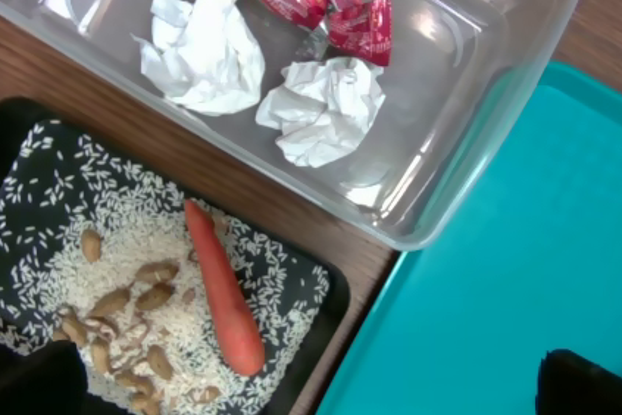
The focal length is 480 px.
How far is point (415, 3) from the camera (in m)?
0.351
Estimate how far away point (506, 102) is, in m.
0.262
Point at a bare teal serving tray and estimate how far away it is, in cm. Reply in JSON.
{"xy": [603, 256], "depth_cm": 36.8}
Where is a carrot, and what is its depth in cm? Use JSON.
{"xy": [238, 330], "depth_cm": 32.8}
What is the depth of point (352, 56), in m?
0.318
